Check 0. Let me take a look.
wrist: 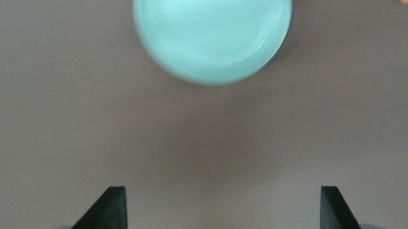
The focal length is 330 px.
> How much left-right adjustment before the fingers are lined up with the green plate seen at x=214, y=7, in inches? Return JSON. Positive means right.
{"right_in": -1.2}
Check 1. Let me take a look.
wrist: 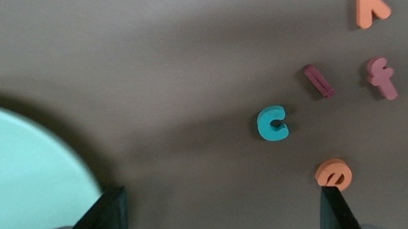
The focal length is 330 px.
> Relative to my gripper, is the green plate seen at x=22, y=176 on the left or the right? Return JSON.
{"estimate": "left"}
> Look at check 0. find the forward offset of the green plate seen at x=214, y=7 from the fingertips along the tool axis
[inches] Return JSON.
{"estimate_in": 11.2}
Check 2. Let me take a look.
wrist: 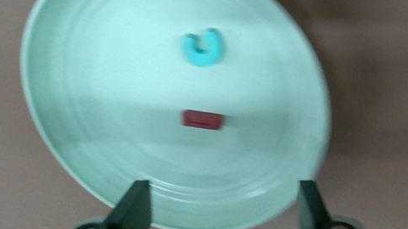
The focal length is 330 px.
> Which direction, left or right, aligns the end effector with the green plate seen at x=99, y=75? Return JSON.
{"estimate": "left"}
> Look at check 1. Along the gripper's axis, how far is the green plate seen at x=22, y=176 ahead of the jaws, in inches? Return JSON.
{"estimate_in": 2.5}
